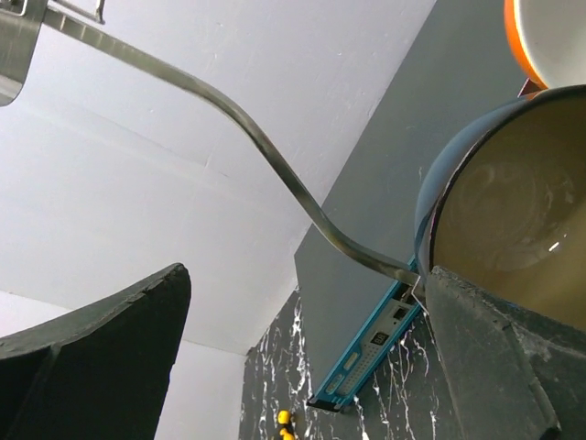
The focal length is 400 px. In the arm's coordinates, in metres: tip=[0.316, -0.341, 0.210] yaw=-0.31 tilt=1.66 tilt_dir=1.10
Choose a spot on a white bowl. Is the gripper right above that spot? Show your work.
White bowl: pixel (583, 41)
Where the gripper would land: (570, 374)
Offset right in the image ≈ 0.119 m
Offset up in the image ≈ 0.131 m
Image right, in the arm's axes = (cos(yaw), sin(yaw)) = (cos(-0.31), sin(-0.31)) = (0.952, -0.305)
Image up, in the arm's axes = (-sin(yaw), cos(yaw)) = (0.305, 0.952)
Move = offset right × image right + offset up × image up = 0.119 × (0.952, -0.305) + 0.131 × (0.305, 0.952) = (0.153, 0.088) m
Target = tip + move = (0.316, -0.341) + (0.153, 0.088) = (0.469, -0.253) m
Length of the move = √(0.153² + 0.088²) = 0.177 m
Lined up (within 0.02 m)? 0.177 ≥ 0.02, so no
